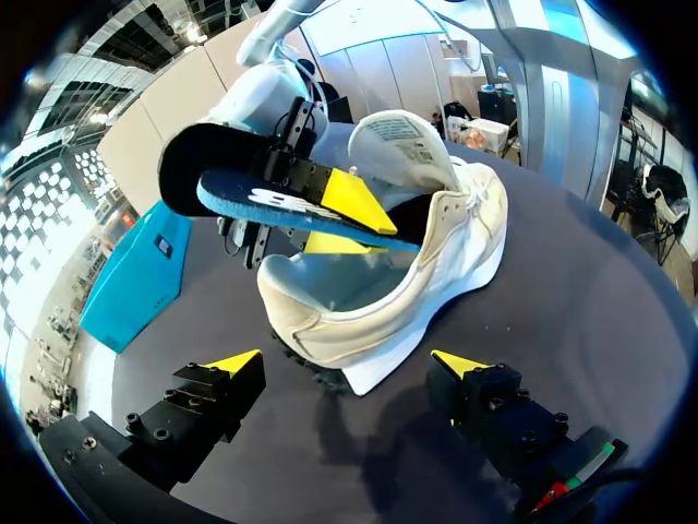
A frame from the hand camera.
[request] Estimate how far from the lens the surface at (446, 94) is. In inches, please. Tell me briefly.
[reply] The distance between the lens and the surface at (446, 94) is 79.9in.
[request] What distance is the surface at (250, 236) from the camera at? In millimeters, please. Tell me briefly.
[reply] The distance from the camera to the surface at (250, 236) is 167mm.
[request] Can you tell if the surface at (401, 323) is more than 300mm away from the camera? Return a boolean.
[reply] false
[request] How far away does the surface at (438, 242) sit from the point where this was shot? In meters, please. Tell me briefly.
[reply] Seen from the camera, the surface at (438, 242) lies at a depth of 0.131m.
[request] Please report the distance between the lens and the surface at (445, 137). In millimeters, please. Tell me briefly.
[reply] The surface at (445, 137) is at a depth of 1932mm.
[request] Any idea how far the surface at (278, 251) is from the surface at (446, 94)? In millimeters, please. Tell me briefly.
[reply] The vector from the surface at (278, 251) to the surface at (446, 94) has a length of 2987mm.
